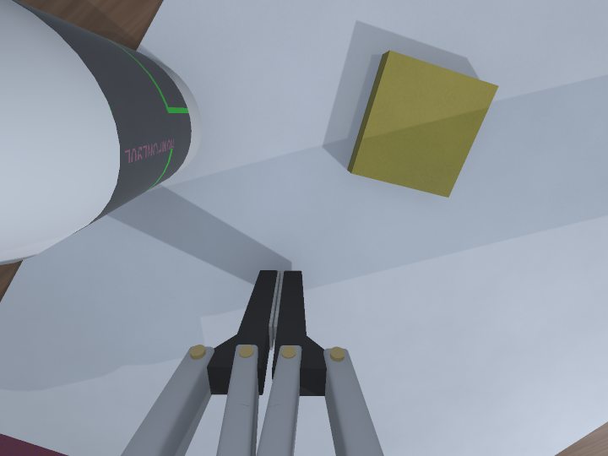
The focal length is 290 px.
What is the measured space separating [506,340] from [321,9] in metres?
0.197

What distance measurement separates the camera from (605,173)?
0.134 m

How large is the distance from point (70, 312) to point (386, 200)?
163 millimetres

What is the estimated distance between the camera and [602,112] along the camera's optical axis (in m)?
0.124

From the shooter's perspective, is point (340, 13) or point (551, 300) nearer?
point (340, 13)

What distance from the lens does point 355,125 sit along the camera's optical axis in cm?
11.8

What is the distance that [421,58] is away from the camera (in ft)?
0.362

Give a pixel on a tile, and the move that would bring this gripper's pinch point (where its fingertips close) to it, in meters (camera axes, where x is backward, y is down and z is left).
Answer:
(419, 124), offset (0.028, -0.067, -0.056)

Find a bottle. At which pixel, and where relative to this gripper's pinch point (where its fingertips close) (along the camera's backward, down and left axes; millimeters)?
[80, 128], offset (96, -42, 24)

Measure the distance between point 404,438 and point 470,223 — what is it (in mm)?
161

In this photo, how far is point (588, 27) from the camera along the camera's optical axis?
111 millimetres

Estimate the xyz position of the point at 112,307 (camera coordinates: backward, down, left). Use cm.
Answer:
(-14.1, 4.0, 9.5)

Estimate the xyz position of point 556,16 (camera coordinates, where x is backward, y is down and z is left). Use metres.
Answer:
(-0.108, -0.080, -0.096)

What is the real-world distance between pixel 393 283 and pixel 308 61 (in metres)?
0.110

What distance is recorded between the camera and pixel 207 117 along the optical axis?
11.2cm

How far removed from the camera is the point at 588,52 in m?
0.114

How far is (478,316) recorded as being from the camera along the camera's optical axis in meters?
0.162

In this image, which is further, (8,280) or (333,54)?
(8,280)

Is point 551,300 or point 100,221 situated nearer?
point 100,221
